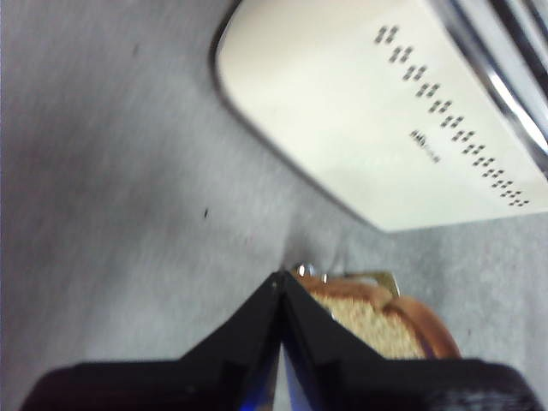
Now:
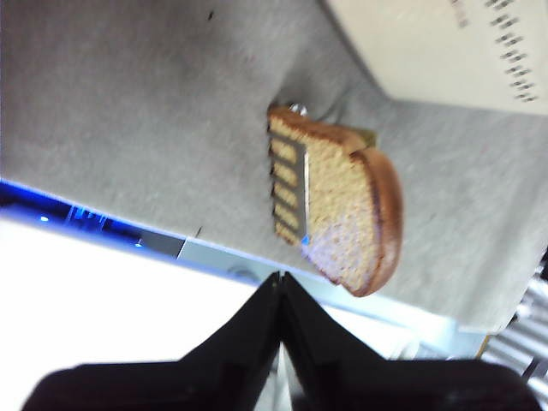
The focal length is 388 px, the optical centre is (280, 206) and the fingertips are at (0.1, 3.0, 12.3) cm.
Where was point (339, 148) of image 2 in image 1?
[367, 304]
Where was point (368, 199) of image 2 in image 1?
[420, 353]
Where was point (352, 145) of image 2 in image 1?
[380, 299]
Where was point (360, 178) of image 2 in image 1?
[403, 332]
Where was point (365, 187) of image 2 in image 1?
[410, 340]
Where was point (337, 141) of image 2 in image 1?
[363, 298]
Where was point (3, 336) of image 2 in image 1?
out of view
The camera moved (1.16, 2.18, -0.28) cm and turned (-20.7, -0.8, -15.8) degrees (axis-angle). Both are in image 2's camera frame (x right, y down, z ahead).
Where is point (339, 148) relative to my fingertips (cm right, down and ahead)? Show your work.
In image 1: (367, 304)
Lens distortion: small
With the camera's turn undone = (367, 304) rotated by (20.7, 0.8, 15.8) degrees = (360, 184)
Shift in y = 184 − 148 = 36 px
Pixels from centre = 184 − 206 = -22 px
Depth = (focal length × move down − pixels from centre × move ahead) ÷ shift = (388 × 2.18 − (-22) × (-0.28)) ÷ 36 = (845.84 − 6.16) ÷ 36 = 839.68 ÷ 36 = 23.3 cm
Right of the camera = (x − centre x) × depth ÷ focal length = (339 − 280) × 23.3 ÷ 388 = 3.5 cm
Down from the camera = (y − centre y) × depth ÷ focal length = (148 − 206) × 23.3 ÷ 388 = -3.5 cm
Offset = (right, down, depth) − fingertips = (3.5, -3.5, 23.3) − (0.1, 3.0, 12.3) = (3.4, -6.5, 11.0) cm
Between the fingers? no
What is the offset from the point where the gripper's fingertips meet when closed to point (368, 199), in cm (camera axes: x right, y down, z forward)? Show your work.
In image 1: (420, 353)
Lens distortion: small
With the camera's turn undone = (420, 353) rotated by (20.7, 0.8, 15.8) degrees = (391, 238)
Shift in y = 238 − 199 = 39 px
Pixels from centre = 238 − 206 = 32 px
Depth = (focal length × move down − pixels from centre × move ahead) ÷ shift = (388 × 2.18 − 32 × (-0.28)) ÷ 39 = (845.84 − (-8.96)) ÷ 39 = 854.8 ÷ 39 = 21.9 cm
Right of the camera = (x − centre x) × depth ÷ focal length = (368 − 280) × 21.9 ÷ 388 = 5.0 cm
Down from the camera = (y − centre y) × depth ÷ focal length = (199 − 206) × 21.9 ÷ 388 = -0.4 cm
Offset = (right, down, depth) − fingertips = (5.0, -0.4, 21.9) − (0.1, 3.0, 12.3) = (4.9, -3.4, 9.6) cm
Between the fingers? no
